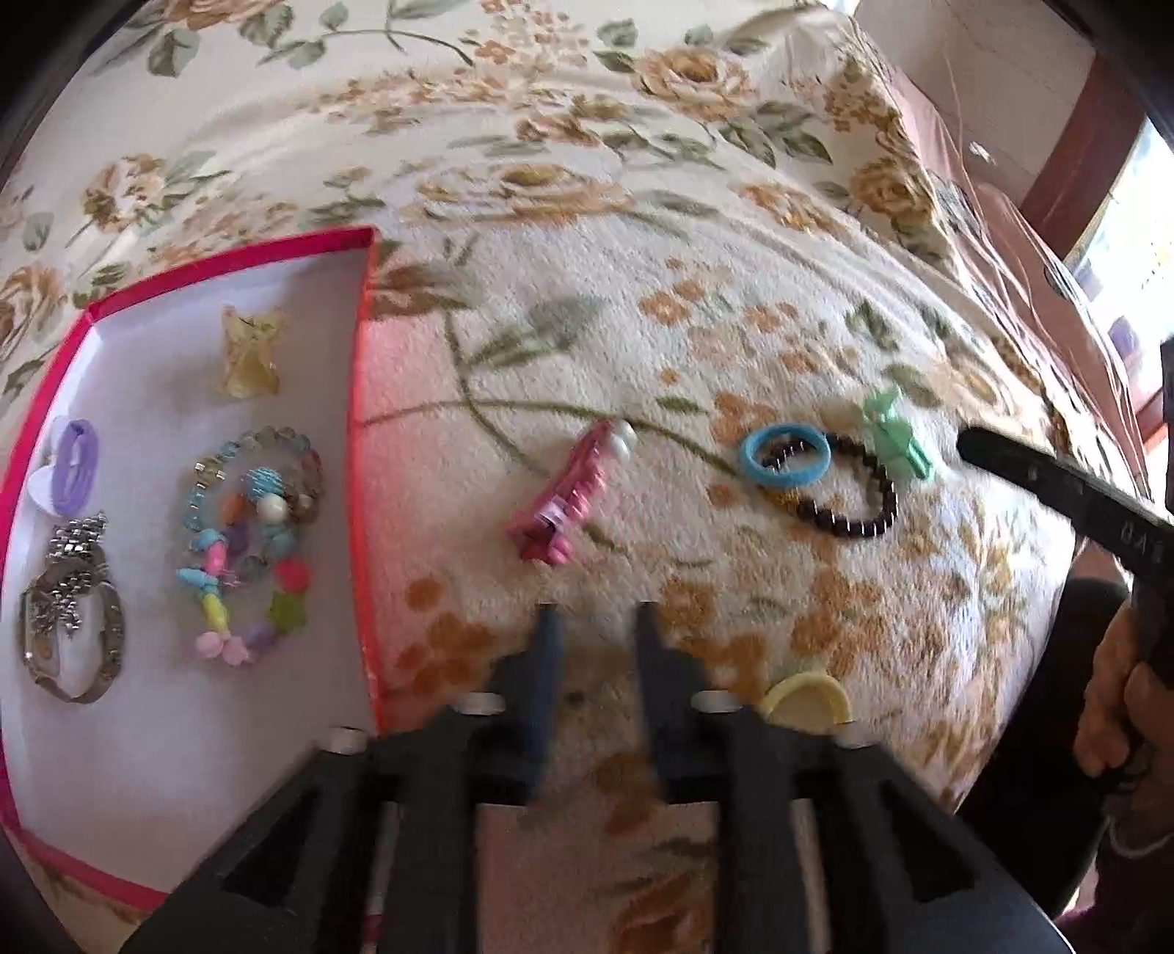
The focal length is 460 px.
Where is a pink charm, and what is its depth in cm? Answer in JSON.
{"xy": [540, 528], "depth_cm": 14.7}
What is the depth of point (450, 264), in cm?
22.0
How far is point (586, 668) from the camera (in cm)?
13.4
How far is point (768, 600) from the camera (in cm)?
15.3
